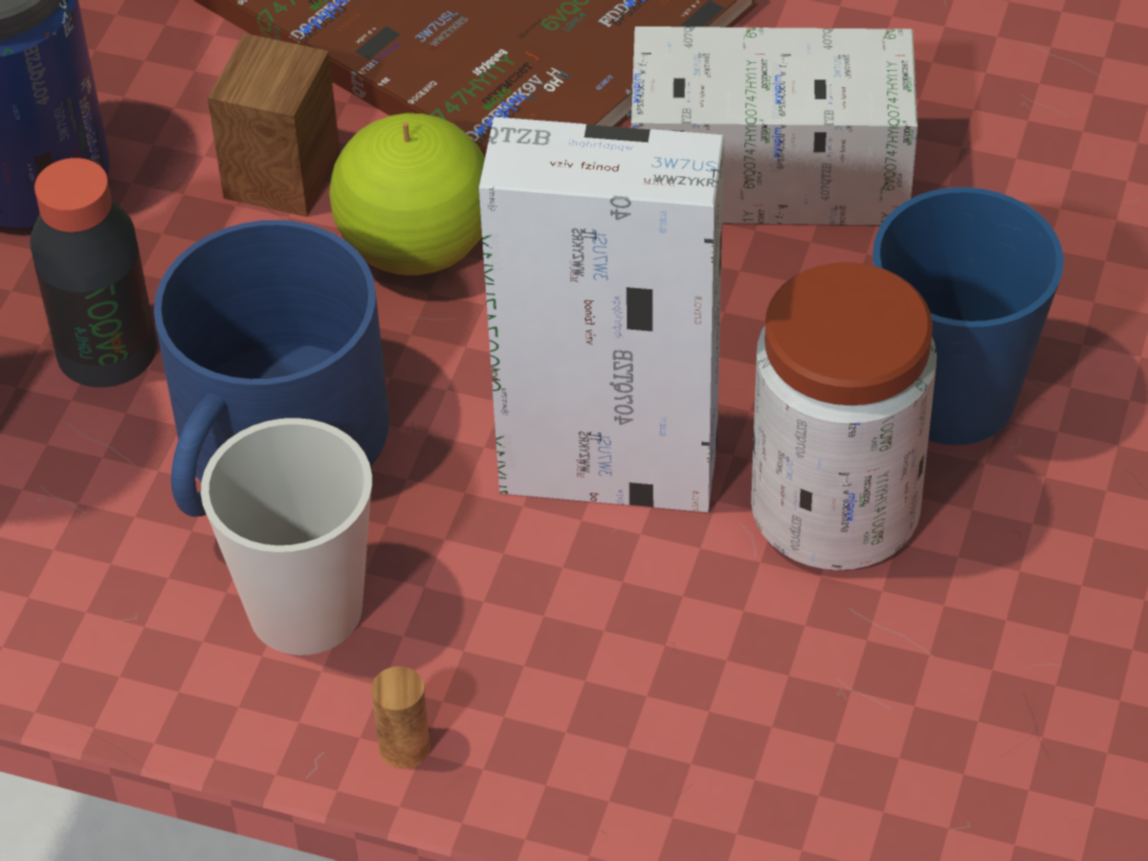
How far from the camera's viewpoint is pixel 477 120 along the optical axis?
55.16 inches

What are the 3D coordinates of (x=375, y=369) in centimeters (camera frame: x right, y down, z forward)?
(-8.3, -2.5, 126.0)

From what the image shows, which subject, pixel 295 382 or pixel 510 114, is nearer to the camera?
pixel 295 382

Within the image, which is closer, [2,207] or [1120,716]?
[1120,716]

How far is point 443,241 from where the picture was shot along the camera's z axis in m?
1.323

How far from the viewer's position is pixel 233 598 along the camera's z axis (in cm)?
124.8

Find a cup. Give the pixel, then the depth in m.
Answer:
[975,280], 1.293 m

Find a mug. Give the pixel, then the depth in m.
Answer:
(268,330), 1.323 m

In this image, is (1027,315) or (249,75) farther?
(249,75)

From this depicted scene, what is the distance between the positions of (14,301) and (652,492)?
0.309m

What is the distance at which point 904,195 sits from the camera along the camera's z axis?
4.455 feet

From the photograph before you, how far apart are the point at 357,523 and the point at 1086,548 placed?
308mm

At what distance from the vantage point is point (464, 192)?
4.331ft

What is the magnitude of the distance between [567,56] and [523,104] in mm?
38

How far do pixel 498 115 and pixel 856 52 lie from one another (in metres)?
0.170

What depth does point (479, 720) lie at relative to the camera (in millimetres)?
1207

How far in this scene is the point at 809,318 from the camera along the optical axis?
1.179m

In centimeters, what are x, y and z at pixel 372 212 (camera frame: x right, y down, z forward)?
(-8.7, -9.5, 131.6)

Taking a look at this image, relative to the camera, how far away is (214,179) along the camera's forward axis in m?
1.402
